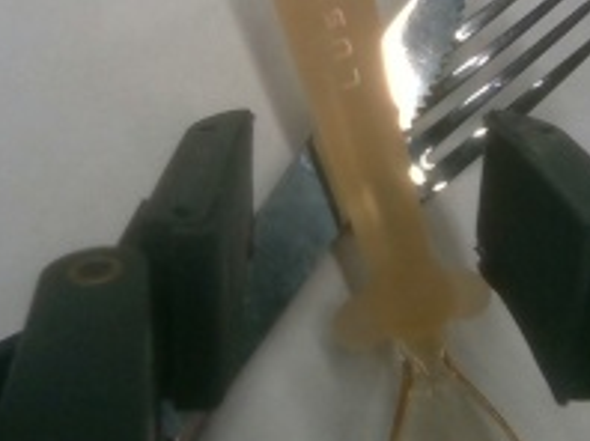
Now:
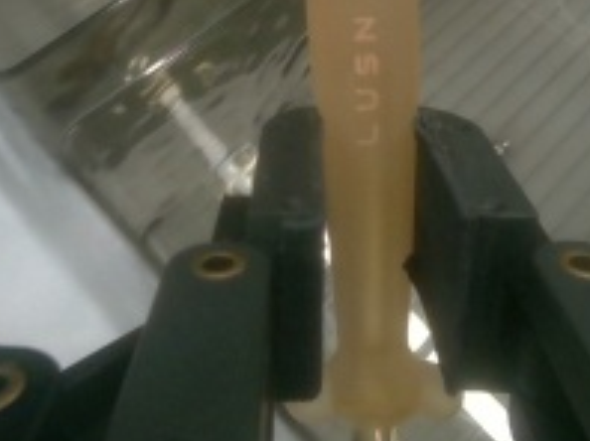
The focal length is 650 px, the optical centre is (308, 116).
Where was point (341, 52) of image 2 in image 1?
moved
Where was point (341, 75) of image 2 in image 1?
moved
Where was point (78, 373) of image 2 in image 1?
on the gripper
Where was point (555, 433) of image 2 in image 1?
on the gripper
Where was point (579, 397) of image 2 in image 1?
on the gripper
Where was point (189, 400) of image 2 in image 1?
on the gripper
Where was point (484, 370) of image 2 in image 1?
on the gripper
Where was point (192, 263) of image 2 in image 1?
on the gripper
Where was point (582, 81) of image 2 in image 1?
out of view
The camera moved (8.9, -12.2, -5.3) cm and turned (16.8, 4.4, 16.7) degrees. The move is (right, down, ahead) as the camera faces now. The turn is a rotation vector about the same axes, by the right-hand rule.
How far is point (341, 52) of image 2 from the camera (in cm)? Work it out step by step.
In image 1: it moved, so can't triangulate
Depth: about 8.1 cm
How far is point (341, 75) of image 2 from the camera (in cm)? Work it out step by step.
In image 1: it moved, so can't triangulate
Depth: about 8.1 cm
